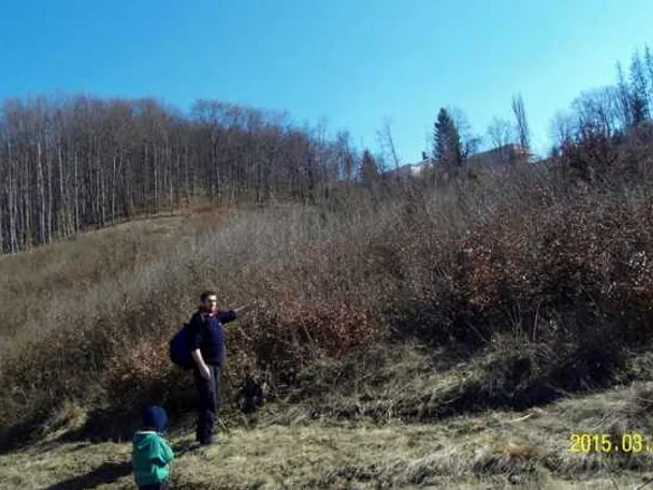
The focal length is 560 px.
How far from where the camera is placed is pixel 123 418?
31.9ft

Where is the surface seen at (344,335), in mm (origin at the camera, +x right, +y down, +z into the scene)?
(291, 1415, 8754)

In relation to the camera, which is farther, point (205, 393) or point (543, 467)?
point (205, 393)

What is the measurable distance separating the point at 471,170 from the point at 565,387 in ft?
43.9

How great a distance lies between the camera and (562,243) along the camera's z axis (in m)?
8.57

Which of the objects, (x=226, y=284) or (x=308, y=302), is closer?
(x=308, y=302)

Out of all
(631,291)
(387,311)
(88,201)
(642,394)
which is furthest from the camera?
(88,201)

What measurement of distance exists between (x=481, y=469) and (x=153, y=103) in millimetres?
71619

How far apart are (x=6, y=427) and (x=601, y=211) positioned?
12.3 meters

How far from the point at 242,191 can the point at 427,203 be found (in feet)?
173

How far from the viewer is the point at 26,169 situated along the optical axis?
57221 millimetres

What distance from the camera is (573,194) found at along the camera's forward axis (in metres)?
11.7

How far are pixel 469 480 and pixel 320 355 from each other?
13.3 ft

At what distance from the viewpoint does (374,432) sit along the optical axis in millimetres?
6692

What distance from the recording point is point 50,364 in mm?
12822

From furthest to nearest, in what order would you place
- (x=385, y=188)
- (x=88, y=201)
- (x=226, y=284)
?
(x=88, y=201)
(x=385, y=188)
(x=226, y=284)

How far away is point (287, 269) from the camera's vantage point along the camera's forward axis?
11.8 metres

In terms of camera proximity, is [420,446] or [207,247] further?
[207,247]

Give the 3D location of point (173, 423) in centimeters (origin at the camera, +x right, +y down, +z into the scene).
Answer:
(-245, 286, 900)

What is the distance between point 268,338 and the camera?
9.20m

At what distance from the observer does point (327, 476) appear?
228 inches

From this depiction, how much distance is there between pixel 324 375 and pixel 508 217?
4830 mm

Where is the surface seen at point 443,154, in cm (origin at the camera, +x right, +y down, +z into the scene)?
(611, -471, 2900)
